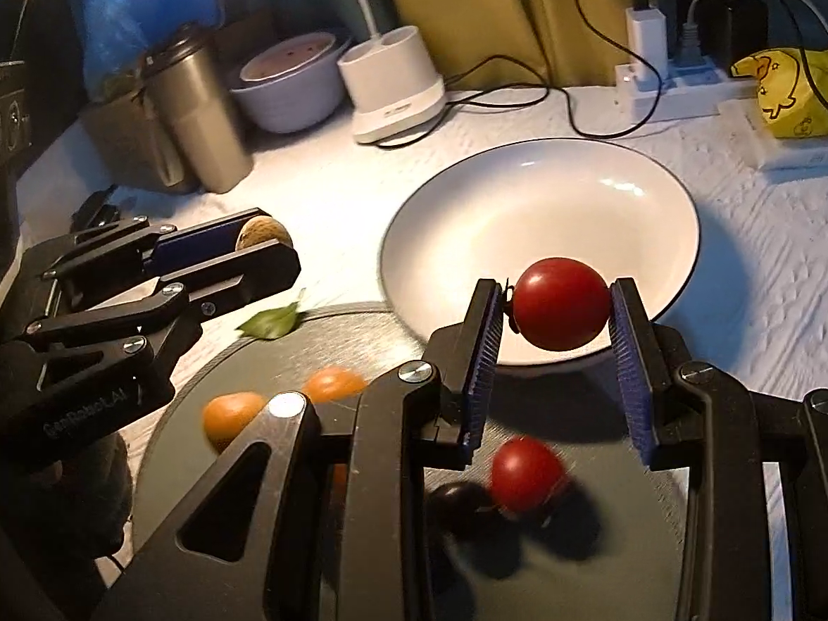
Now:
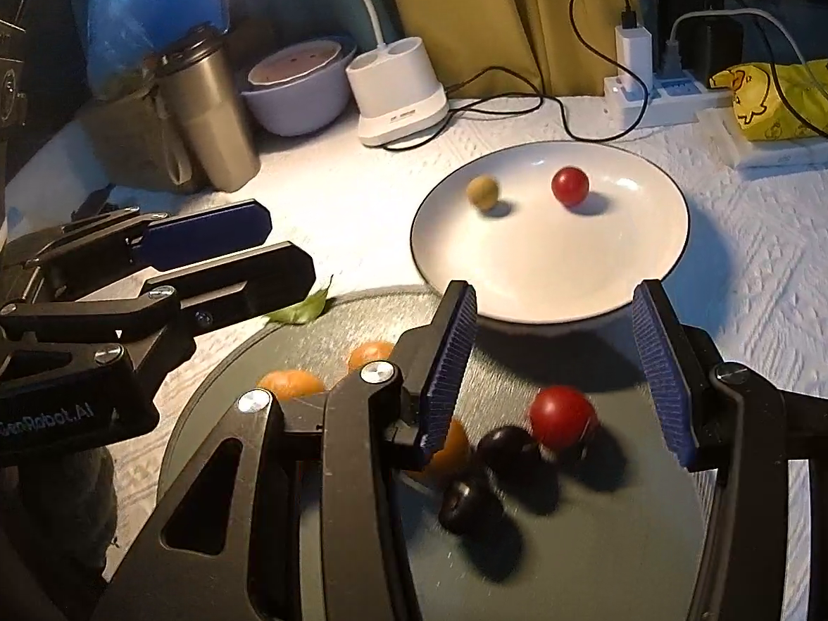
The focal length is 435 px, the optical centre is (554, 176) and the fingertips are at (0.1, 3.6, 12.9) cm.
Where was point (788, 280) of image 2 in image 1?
[816, 308]
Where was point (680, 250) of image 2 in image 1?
[690, 268]
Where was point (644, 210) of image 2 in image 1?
[648, 220]
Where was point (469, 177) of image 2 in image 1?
[454, 179]
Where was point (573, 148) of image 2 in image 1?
[569, 148]
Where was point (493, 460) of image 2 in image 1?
[445, 516]
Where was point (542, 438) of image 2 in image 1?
[502, 498]
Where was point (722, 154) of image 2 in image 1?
[745, 153]
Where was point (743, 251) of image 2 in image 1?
[765, 270]
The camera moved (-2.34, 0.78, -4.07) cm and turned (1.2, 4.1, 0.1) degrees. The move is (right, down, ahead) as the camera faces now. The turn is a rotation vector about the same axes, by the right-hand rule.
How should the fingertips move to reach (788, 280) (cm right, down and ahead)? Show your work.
Same point in image 1: (816, 308)
Lens distortion: too large to triangulate
Depth ≈ 24.3 cm
Right of the camera ≈ 15.0 cm
Down from the camera ≈ 6.6 cm
Offset = (right, down, depth) - fingertips = (15.0, 6.6, 24.3) - (0.1, 3.6, 12.9) = (14.9, 3.0, 11.4) cm
Would the fingertips close on that exact spot? no
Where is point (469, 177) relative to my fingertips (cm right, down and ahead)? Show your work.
Same point in image 1: (454, 179)
Lens distortion: small
Without the rotation = (454, 179) rotated by (-1.2, -4.1, -0.1) degrees = (421, 188)
Disparity in x = 421 - 469 = -48 px
Pixels from centre = 421 - 554 = -133 px
Depth = (focal length · move right - pixels from centre · move ahead) / disparity = (435 · (-2.34) - (-133) · (-4.07)) / (-48) = (-1017.9 - 541.31) / (-48) = -1559.21 / (-48) = 32.5 cm
Right of the camera = (x - centre x) · depth / focal length = (469 - 554) · 32.5 / 435 = -6.4 cm
Down from the camera = (y - centre y) · depth / focal length = (177 - 176) · 32.5 / 435 = 0.1 cm
Offset = (right, down, depth) - fingertips = (-6.4, 0.1, 32.5) - (0.1, 3.6, 12.9) = (-6.5, -3.5, 19.6) cm
Would the fingertips close on that exact spot? no
